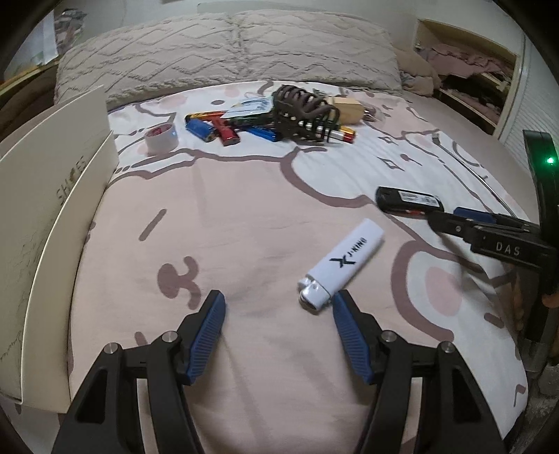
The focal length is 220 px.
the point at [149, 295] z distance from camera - 113 mm
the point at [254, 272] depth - 129 mm
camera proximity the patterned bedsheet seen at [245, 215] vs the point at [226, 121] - the patterned bedsheet seen at [245, 215]
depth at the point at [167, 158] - 217 mm
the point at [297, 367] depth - 94 mm
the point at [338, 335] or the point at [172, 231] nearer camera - the point at [338, 335]
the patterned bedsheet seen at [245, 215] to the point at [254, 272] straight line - 48 mm
